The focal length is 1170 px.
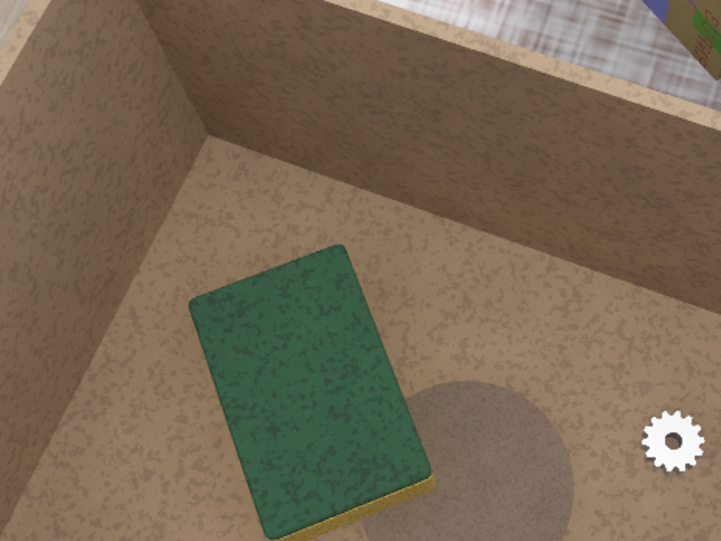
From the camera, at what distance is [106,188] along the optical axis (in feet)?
1.691

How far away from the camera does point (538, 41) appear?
23.40 inches

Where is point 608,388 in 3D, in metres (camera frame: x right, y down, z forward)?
(0.113, 0.054, 0.524)

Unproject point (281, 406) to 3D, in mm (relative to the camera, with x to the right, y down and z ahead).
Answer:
(-33, 58, 500)

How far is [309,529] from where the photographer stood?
1.611ft

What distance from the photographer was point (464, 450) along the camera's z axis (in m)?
0.519

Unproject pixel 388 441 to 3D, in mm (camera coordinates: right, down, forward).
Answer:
(12, 71, 489)

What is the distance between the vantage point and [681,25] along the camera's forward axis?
1.876ft

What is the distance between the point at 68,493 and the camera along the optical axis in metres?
0.539

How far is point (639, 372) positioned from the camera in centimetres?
52.5

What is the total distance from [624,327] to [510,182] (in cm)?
9.6

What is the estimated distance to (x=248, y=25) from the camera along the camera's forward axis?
18.15 inches

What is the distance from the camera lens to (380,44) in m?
0.429
